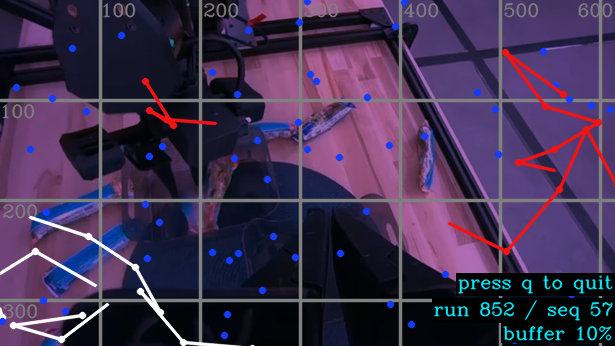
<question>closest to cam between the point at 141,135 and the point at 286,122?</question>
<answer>point at 141,135</answer>
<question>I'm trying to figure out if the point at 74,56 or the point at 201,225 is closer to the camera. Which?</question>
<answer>point at 74,56</answer>
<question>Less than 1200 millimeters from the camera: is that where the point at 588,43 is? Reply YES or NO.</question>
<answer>NO</answer>
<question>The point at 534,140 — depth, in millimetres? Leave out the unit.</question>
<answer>1668</answer>
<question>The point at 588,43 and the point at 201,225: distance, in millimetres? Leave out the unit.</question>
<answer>2746</answer>
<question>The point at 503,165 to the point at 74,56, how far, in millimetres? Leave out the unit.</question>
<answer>1800</answer>
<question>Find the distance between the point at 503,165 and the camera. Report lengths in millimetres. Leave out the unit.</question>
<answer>1579</answer>
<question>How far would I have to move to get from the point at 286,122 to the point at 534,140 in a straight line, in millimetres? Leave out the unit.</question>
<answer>1680</answer>
